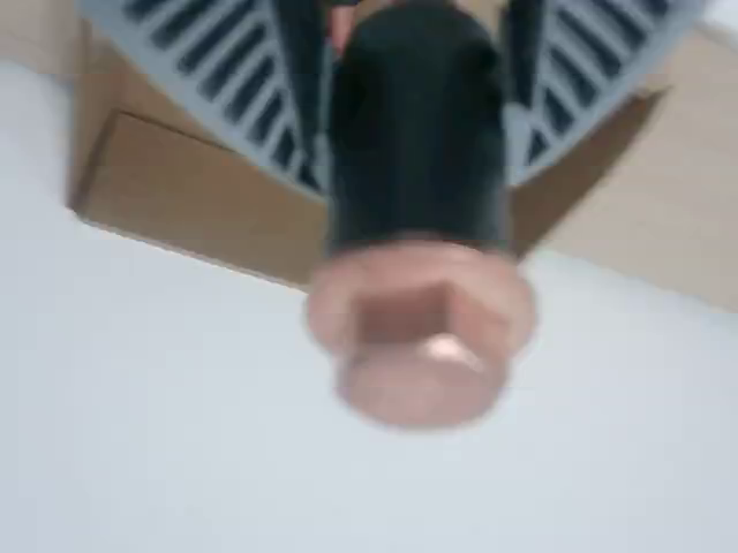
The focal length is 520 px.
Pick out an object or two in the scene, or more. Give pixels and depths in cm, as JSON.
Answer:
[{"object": "black sleeve", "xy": [418, 138], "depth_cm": 10.2}]

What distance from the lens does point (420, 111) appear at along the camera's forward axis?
10.4 cm
